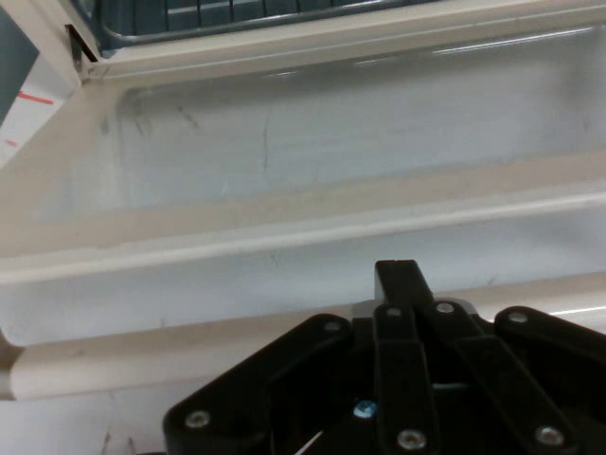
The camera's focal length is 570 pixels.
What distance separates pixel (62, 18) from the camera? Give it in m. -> Around 0.378 metres.
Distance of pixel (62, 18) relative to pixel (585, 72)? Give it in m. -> The distance is about 0.366 metres.
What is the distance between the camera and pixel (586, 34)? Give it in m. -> Roughly 0.435 metres.
